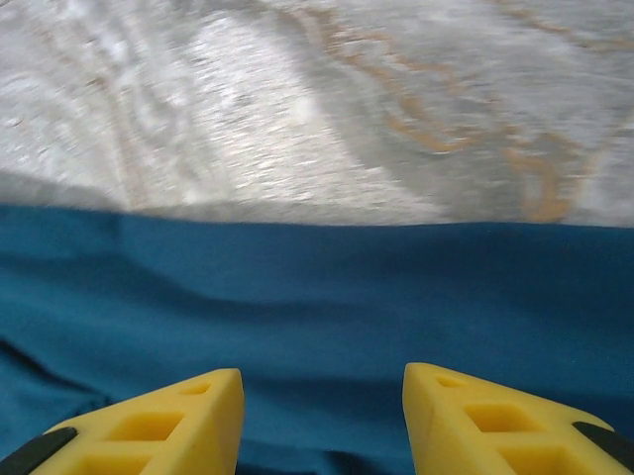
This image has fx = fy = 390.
From this vantage point, how far off is point (49, 247)? No need to be exact.
Somewhere near 178 mm.
How far are point (321, 137) and point (454, 283) from each other? No need to be exact.
It comes to 75 mm.
Please tell me the depth of point (49, 65) as seen from the camera. No need to be exact.
Roughly 206 mm from the viewpoint.
For my depth test, please say which of point (454, 283) and point (321, 137) is the farther object.
Point (321, 137) is more distant.
whats closer to the camera point (362, 441) or point (186, 89)
Going with point (362, 441).
